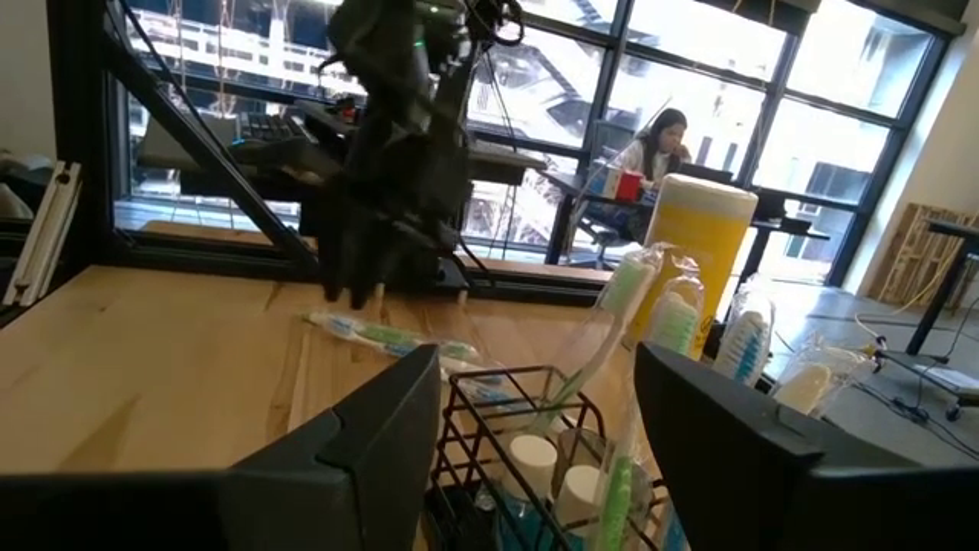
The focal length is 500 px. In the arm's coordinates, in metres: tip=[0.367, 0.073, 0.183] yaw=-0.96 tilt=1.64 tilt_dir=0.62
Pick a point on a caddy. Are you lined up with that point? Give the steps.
Caddy: pixel (528, 446)
Where the gripper would land, going straight down: below the image
Error right in the image ≈ 0.018 m
Error up in the image ≈ 0.101 m
Image right, in the arm's axes = (cos(yaw), sin(yaw)) = (cos(-0.96), sin(-0.96)) = (0.574, -0.819)
Image up, in the arm's axes = (-sin(yaw), cos(yaw)) = (0.819, 0.574)
Move = error right · image right + error up · image up = 0.018 · (0.574, -0.819) + 0.101 · (0.819, 0.574) = (0.093, 0.043) m
New position = tip + move = (0.367, 0.073) + (0.093, 0.043) = (0.460, 0.116) m
Distance to move = √(0.093² + 0.043²) = 0.102 m
Lined up (within 0.02 m)? 0.102 ≥ 0.02, so no
